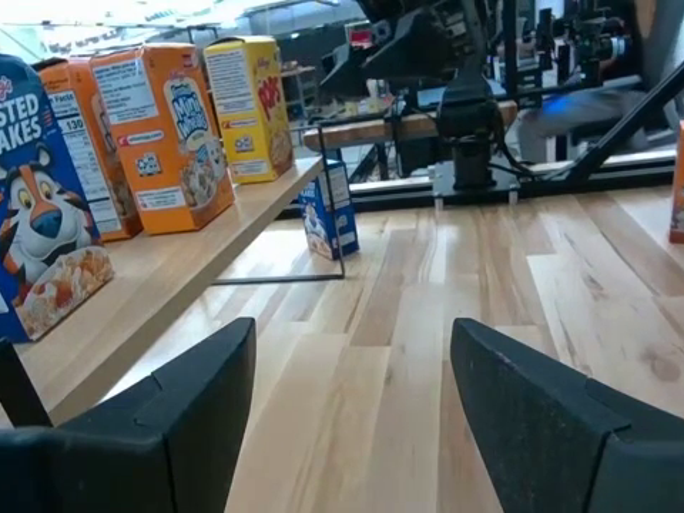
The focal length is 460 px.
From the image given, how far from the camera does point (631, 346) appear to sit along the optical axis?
366 mm

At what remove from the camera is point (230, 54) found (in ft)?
1.241

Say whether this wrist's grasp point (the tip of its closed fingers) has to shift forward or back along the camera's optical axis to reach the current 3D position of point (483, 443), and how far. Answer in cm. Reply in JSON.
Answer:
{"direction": "back", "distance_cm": 1.7}

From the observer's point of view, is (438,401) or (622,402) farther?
(438,401)

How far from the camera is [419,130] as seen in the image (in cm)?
176.6

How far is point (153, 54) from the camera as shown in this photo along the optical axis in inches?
11.14

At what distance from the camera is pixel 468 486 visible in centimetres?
27.3

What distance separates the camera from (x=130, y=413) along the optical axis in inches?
2.37

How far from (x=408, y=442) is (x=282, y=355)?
0.516 ft

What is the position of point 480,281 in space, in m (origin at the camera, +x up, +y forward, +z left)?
(-0.027, 0.500, -0.147)

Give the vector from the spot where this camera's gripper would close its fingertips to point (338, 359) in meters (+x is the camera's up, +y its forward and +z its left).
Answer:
(-0.072, 0.299, 0.008)

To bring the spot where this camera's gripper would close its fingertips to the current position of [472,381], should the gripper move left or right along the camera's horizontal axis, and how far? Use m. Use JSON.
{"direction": "right", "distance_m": 0.023}

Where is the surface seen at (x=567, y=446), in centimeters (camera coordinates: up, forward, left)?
(-2.7, 6.7, -3.2)

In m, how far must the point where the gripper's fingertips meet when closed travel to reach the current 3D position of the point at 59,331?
0.168

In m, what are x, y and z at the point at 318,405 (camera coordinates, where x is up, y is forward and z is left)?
(-0.116, 0.357, 0.019)

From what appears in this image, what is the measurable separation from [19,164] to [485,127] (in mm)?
605

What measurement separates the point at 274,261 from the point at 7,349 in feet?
1.664

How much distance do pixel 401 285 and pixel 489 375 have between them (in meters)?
0.430

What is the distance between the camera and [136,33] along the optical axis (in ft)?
12.858

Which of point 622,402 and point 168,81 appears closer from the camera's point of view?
point 622,402

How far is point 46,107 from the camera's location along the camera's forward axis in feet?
0.728

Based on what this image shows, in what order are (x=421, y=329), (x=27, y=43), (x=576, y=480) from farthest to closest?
(x=27, y=43)
(x=421, y=329)
(x=576, y=480)

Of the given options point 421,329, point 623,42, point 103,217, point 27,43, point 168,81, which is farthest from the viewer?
point 27,43

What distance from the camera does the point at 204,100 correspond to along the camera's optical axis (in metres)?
0.339

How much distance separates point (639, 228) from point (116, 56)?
0.569 m

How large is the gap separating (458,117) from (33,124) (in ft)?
1.884

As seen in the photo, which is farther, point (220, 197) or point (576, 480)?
point (220, 197)
